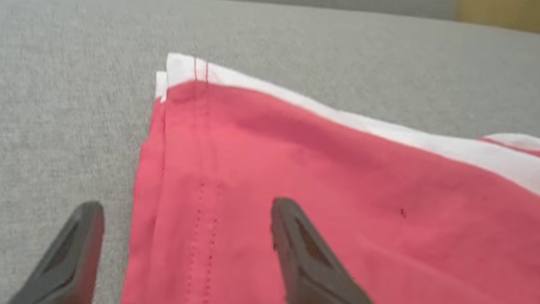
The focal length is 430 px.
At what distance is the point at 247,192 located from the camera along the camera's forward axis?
148mm

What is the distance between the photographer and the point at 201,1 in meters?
0.286

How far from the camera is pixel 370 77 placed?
0.265 meters

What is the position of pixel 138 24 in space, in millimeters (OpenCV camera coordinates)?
(-75, -73, 237)

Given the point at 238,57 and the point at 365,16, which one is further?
the point at 365,16

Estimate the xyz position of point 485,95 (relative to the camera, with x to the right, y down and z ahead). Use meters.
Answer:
(0.132, -0.035, 0.296)

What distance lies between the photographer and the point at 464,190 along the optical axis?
178mm

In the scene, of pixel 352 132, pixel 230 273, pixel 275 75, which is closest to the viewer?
pixel 230 273

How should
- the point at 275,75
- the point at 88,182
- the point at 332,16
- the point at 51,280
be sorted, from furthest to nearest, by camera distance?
the point at 332,16
the point at 275,75
the point at 88,182
the point at 51,280

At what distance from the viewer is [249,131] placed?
171 mm

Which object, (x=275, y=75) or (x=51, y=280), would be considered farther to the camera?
(x=275, y=75)

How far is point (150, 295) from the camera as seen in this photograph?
0.113 m

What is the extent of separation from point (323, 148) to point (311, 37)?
0.137 metres

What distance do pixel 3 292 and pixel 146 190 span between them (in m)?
0.054

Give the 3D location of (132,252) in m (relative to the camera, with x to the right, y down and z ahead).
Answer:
(-0.042, 0.031, 0.124)

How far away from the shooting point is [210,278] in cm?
12.1

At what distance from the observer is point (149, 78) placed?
0.201 meters

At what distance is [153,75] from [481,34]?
31.8 centimetres

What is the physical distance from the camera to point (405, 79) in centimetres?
27.9

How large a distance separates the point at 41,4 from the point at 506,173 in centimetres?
24.1

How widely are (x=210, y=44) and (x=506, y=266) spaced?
0.172m

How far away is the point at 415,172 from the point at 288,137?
50mm

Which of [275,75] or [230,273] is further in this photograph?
[275,75]
